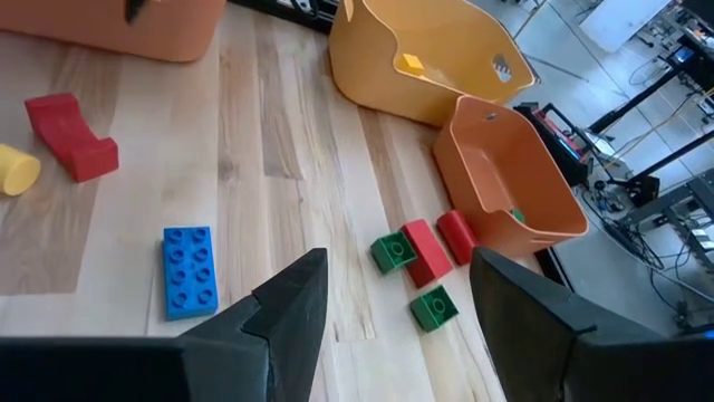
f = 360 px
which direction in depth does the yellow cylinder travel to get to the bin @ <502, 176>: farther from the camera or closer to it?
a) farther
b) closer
a
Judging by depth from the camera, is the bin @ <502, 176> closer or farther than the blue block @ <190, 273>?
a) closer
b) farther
b
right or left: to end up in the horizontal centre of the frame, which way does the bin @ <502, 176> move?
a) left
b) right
a
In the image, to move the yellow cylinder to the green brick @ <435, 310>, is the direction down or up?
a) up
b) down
b
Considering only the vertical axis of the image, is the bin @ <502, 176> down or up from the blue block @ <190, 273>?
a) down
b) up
b
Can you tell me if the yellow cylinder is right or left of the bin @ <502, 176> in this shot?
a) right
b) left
b
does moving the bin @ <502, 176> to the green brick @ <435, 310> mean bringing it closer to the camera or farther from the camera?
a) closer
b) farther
a
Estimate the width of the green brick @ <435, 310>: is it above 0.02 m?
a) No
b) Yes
b
